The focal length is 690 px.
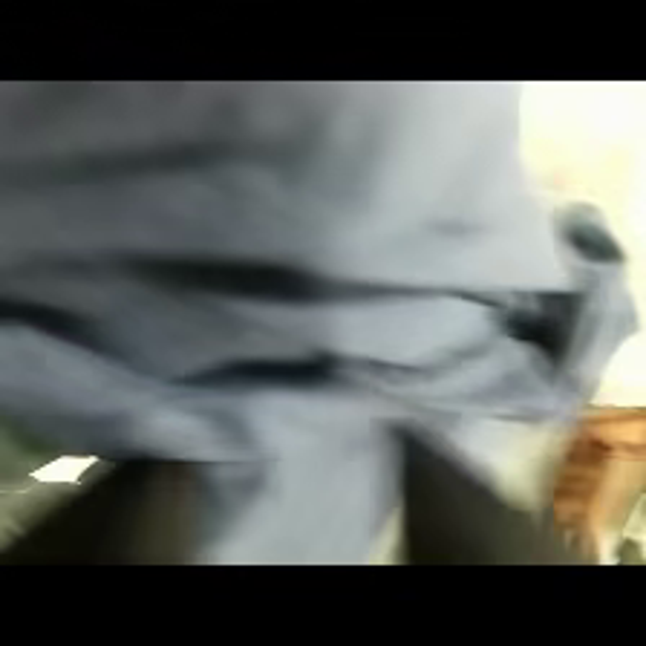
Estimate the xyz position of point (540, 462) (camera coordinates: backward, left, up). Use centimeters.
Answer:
(-54.1, -18.7, -10.1)

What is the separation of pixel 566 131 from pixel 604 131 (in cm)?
5.1

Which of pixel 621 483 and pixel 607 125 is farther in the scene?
pixel 621 483

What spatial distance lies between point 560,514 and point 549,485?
0.055 m

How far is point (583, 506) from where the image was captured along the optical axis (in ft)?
2.086

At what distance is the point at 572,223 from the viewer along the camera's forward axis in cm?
36.5

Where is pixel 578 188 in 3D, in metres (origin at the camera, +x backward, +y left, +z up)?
(-0.351, -0.141, 0.074)

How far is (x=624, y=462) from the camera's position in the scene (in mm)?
634

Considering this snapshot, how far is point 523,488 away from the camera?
1.735 feet

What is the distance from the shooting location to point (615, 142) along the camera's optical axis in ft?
1.204

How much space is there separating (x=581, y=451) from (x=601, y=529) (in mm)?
91

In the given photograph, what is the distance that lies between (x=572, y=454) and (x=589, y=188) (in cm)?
32.9

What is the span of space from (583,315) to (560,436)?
145 mm

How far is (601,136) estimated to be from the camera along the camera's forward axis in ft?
1.134

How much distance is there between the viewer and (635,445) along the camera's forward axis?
0.649 meters

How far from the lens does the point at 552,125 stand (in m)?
0.295

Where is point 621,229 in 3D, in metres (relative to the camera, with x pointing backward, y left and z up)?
(-0.445, -0.206, 0.068)

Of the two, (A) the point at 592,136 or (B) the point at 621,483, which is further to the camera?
(B) the point at 621,483

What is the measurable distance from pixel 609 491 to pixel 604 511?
0.021m

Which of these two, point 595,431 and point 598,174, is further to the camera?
point 595,431

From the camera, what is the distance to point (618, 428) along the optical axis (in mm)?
674
